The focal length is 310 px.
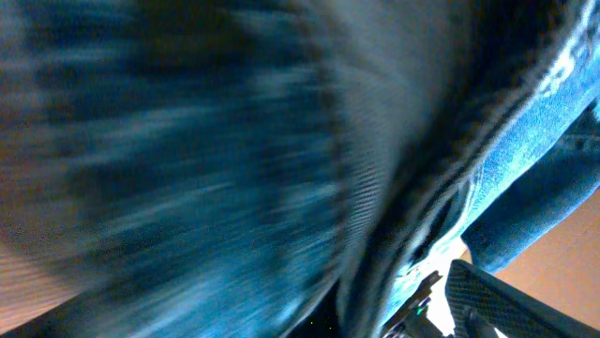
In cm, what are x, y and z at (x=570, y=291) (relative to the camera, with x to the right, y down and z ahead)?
(74.1, 33.5, 83.2)

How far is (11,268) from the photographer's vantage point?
68mm

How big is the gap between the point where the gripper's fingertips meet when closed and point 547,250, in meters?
1.061

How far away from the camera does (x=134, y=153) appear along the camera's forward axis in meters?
0.070

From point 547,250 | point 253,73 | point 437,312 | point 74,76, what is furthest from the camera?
point 547,250

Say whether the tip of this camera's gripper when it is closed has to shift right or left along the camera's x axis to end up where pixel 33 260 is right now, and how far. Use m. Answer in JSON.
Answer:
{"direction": "left", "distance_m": 0.061}

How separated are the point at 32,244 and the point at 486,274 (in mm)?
110

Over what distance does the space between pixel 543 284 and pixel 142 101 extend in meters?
1.137

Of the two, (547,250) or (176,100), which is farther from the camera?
(547,250)

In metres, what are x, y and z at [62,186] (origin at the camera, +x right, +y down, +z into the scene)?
(-0.051, 0.004, 0.064)

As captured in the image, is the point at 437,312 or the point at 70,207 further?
the point at 437,312

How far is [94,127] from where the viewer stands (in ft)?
0.203

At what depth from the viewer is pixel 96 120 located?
0.062 meters

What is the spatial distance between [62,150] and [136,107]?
0.054ft

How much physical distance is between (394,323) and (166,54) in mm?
561

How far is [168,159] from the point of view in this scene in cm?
7.5

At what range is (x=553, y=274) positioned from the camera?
0.853m

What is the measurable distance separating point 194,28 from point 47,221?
5.3 cm

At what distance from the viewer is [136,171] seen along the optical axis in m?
0.072

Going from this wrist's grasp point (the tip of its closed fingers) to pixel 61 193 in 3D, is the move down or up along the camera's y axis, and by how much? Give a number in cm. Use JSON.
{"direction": "up", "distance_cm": 2.9}

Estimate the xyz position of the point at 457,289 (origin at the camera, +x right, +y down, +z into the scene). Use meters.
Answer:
(0.046, 0.035, 0.088)

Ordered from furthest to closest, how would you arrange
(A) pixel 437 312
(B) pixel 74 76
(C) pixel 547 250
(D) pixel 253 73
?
1. (C) pixel 547 250
2. (A) pixel 437 312
3. (D) pixel 253 73
4. (B) pixel 74 76

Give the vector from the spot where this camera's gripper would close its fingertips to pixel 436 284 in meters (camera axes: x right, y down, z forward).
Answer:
(0.286, 0.210, 0.546)

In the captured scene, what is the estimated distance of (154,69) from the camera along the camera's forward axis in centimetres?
6.3

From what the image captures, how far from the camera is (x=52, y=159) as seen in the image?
2.39 inches

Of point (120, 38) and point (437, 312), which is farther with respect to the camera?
point (437, 312)

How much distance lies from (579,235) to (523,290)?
0.217m
